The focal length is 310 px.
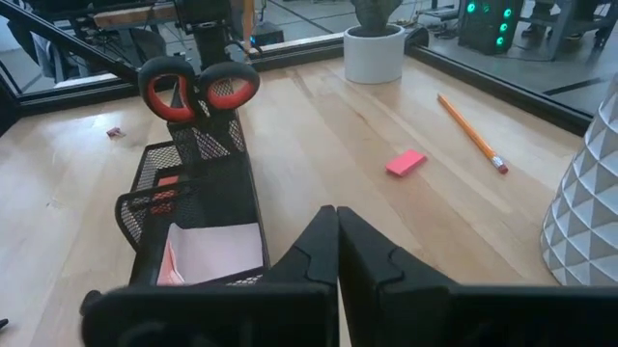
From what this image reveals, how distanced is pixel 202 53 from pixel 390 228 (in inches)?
19.14

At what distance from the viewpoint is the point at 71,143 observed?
0.44 m

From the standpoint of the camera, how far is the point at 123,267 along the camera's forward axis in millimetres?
253

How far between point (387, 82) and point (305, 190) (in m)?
0.29

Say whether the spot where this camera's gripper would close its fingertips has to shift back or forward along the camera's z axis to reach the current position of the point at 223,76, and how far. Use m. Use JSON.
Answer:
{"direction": "forward", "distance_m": 0.082}

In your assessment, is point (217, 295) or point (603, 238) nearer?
point (217, 295)

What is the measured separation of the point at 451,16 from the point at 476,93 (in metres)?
3.93

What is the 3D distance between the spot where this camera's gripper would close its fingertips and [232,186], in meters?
0.17

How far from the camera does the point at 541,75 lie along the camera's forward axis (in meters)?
2.47

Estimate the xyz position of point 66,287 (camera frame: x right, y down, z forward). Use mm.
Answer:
(-186, 88, 241)

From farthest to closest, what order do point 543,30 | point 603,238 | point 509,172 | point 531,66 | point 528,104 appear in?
point 543,30 → point 531,66 → point 528,104 → point 509,172 → point 603,238

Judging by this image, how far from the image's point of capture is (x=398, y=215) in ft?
0.90

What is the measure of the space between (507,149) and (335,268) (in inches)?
13.54

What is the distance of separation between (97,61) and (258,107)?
292 mm

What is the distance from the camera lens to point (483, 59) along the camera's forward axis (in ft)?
9.48

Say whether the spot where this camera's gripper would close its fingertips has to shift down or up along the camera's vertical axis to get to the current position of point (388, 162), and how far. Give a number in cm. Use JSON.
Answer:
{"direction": "up", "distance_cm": 3.1}

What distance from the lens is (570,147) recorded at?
32.7 cm

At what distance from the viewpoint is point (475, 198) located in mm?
281

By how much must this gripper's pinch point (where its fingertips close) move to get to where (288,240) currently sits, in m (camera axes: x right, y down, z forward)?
(-0.026, 0.036, 0.152)

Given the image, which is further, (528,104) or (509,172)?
(528,104)

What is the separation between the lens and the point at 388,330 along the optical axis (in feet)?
0.20

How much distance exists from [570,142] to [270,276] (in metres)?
0.40

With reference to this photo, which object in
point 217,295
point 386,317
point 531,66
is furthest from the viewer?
point 531,66

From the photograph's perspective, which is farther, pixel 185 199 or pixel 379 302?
pixel 185 199

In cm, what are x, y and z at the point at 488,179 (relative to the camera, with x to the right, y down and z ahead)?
(17.2, 0.5, 29.9)

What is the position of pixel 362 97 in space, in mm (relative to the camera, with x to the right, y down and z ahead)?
(83, -116, 477)

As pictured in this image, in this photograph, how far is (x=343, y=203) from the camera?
0.957 feet
